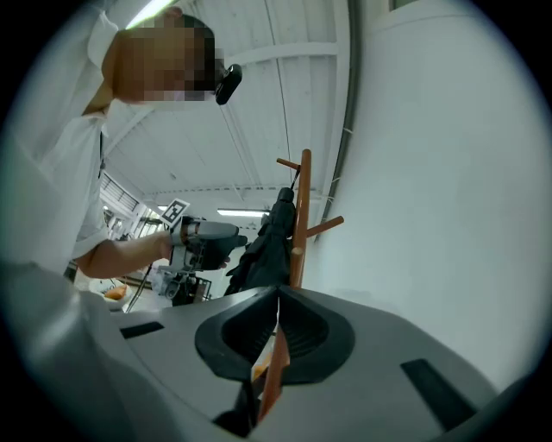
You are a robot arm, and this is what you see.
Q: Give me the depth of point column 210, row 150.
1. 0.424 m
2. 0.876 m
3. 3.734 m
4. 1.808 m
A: 4.
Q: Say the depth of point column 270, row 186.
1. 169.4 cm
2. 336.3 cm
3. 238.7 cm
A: 3.
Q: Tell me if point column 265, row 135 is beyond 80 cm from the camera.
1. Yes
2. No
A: 1.
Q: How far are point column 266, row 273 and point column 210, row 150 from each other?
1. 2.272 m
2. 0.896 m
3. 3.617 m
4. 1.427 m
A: 1.
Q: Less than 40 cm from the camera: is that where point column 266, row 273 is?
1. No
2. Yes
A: 2.
